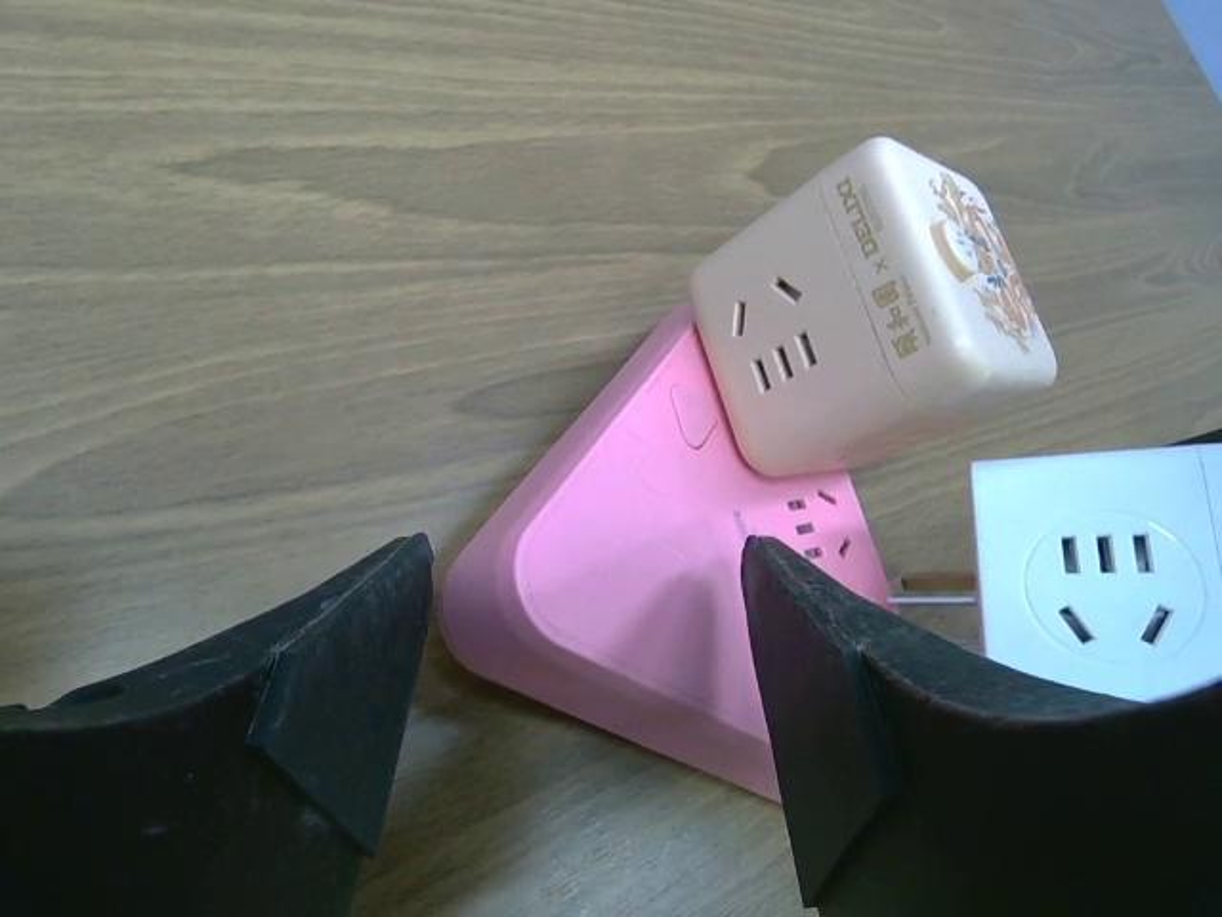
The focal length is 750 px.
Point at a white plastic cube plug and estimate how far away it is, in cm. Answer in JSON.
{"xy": [867, 319], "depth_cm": 14.8}
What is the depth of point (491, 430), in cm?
19.3
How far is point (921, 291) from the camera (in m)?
0.141
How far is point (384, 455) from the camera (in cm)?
17.8
